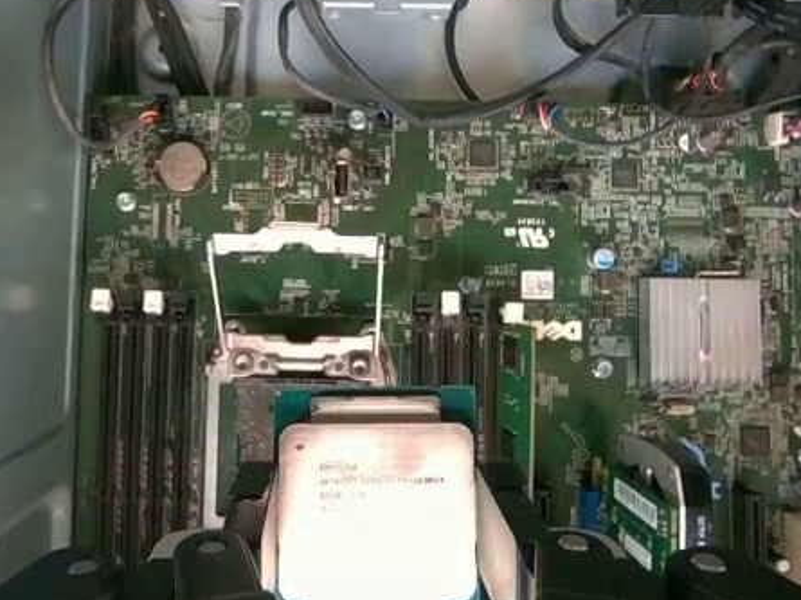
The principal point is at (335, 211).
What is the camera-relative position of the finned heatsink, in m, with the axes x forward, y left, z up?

(0.277, -0.143, -0.047)

